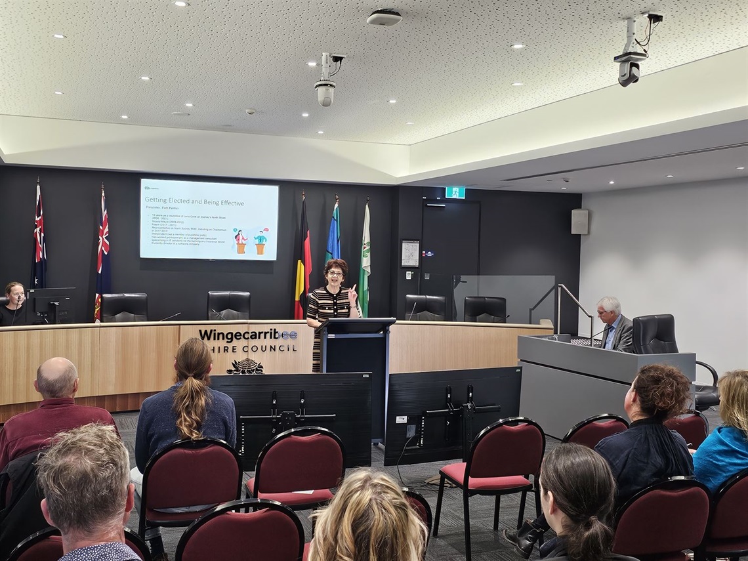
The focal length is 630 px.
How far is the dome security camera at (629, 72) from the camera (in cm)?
441.4
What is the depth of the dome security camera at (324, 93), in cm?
513.3
